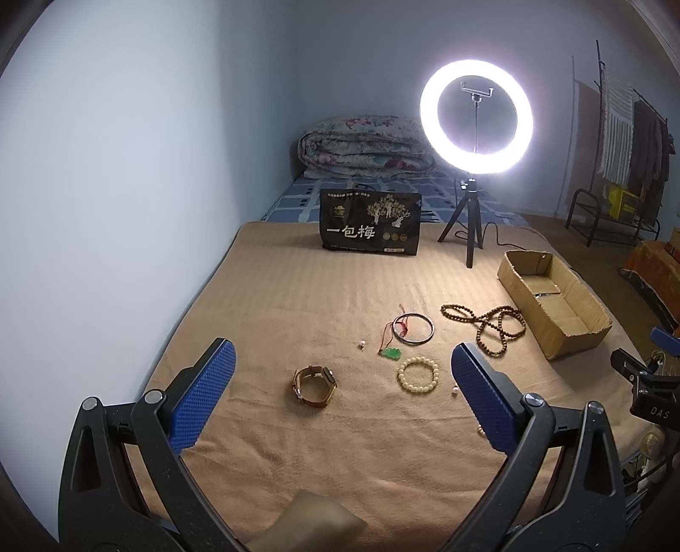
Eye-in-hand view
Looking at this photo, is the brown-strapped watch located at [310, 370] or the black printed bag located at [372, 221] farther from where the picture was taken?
I think the black printed bag.
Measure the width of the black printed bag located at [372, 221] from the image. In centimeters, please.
Approximately 14.4 cm.
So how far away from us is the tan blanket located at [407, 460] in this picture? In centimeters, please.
Close to 23.4 cm.
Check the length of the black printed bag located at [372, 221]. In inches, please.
Probably 9.2 in.
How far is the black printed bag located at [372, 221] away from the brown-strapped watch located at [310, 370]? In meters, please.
approx 0.375 m
